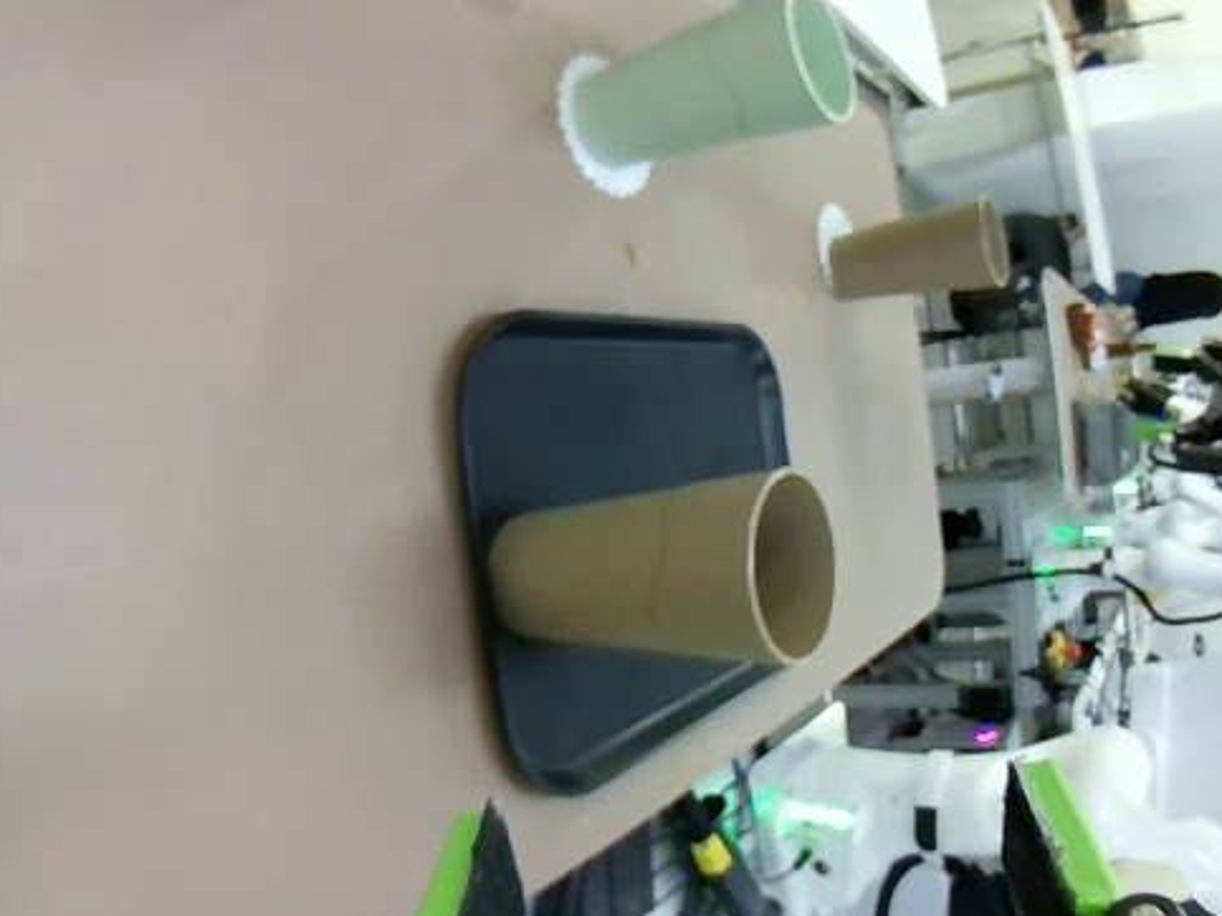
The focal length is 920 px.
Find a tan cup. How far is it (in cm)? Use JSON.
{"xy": [714, 570], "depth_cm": 36.5}
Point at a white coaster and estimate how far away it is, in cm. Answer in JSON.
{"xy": [623, 180], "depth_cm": 58.5}
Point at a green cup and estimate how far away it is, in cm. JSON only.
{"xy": [757, 72], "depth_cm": 47.2}
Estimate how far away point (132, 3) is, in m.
0.291
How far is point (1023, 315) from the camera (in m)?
2.802
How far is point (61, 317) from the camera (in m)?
0.273
